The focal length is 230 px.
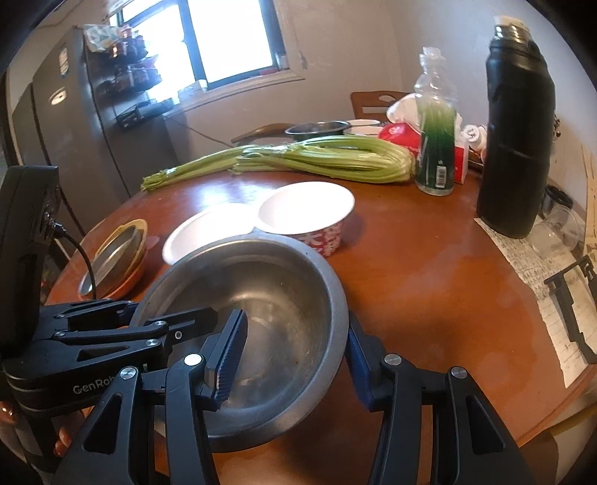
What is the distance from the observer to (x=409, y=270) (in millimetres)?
209

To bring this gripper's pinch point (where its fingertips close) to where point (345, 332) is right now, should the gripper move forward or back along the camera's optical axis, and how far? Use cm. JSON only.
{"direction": "back", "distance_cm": 3.0}

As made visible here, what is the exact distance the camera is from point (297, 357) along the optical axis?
13.6 cm

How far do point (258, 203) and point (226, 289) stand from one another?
119mm

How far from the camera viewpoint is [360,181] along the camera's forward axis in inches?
14.52

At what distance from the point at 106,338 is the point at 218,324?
0.093m

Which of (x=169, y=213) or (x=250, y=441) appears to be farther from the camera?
(x=169, y=213)

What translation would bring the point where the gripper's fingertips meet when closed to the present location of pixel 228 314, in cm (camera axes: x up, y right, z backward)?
(-1.0, -5.3, -4.1)

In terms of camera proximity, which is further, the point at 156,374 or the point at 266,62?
the point at 266,62

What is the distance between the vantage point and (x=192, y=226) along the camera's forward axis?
257mm

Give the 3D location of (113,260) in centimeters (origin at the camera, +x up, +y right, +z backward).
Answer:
(-0.8, -29.6, -29.0)

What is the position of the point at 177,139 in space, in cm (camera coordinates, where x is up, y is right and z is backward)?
(76.9, -77.9, -125.0)

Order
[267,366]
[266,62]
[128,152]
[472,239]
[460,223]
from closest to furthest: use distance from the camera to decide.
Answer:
[267,366]
[472,239]
[460,223]
[128,152]
[266,62]

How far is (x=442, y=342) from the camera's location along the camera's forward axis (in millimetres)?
146

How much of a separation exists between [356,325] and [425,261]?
15.7cm

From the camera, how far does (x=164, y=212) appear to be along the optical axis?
1.462 ft

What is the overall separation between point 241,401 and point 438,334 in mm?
156

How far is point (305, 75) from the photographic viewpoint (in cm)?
103.8

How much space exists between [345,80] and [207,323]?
1.452 m

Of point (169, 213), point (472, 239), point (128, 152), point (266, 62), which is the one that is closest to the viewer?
point (472, 239)

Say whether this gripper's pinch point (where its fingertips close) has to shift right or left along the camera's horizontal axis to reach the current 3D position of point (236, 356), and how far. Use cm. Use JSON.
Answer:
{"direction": "left", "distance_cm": 2.7}

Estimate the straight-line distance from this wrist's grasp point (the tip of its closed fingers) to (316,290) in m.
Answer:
0.021

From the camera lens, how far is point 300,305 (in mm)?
153

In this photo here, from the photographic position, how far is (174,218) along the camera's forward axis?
40.6 centimetres

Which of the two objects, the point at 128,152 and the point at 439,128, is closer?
the point at 439,128

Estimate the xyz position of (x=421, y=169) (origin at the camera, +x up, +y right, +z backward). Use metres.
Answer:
(0.131, 0.195, -0.297)

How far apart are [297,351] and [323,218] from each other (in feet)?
0.571
